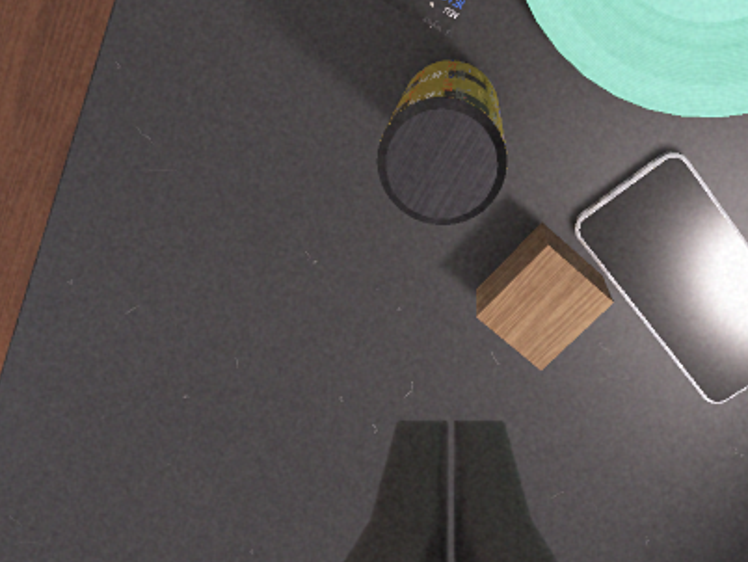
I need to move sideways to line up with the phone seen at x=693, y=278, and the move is 14 cm right.
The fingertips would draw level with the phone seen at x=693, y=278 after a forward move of 34 cm.
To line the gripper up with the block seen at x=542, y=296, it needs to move 5 cm right.
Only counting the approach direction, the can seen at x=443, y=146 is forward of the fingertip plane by 22 cm.
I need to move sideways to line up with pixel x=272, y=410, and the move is 11 cm left.
